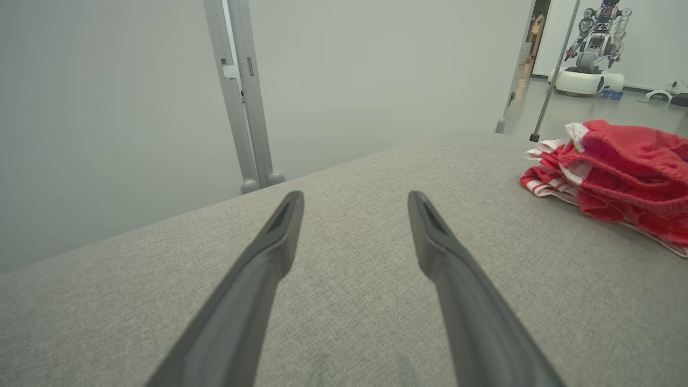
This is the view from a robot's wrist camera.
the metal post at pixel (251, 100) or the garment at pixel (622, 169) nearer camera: the garment
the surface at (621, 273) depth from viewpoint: 20.4 cm
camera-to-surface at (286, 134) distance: 63.0 cm
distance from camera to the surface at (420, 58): 75.0 cm
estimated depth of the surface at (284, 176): 67.1 cm
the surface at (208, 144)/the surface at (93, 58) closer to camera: the surface at (93, 58)
